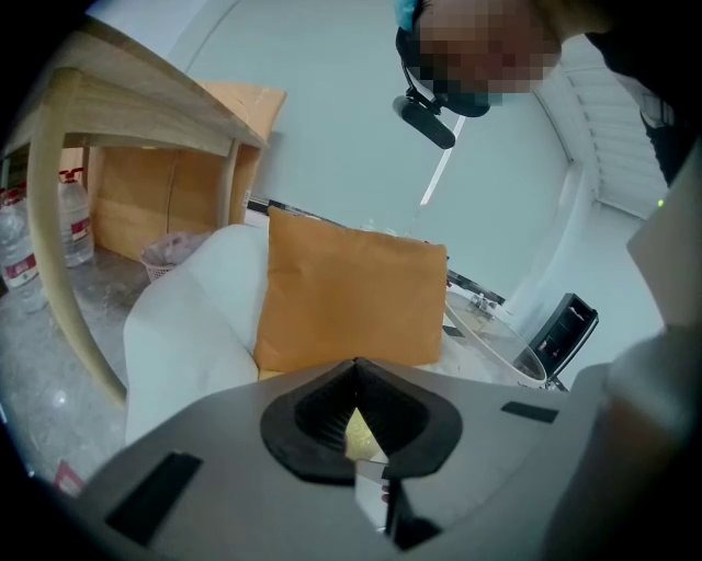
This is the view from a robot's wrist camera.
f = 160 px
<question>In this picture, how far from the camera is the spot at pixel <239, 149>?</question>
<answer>About 19.0 inches from the camera.</answer>
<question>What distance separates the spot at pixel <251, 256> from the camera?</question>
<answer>I'd estimate 13.7 inches.</answer>
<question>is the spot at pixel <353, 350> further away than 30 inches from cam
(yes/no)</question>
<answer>no</answer>
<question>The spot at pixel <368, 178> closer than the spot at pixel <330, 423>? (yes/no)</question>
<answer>no</answer>
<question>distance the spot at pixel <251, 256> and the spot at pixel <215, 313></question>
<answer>5.8 inches or so.</answer>
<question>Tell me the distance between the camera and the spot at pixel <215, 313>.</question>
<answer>I'd say 10.8 inches.</answer>
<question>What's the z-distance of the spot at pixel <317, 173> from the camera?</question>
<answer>31.3 inches from the camera.</answer>
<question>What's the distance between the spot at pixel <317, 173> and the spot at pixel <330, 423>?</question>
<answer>They're about 38.8 inches apart.</answer>
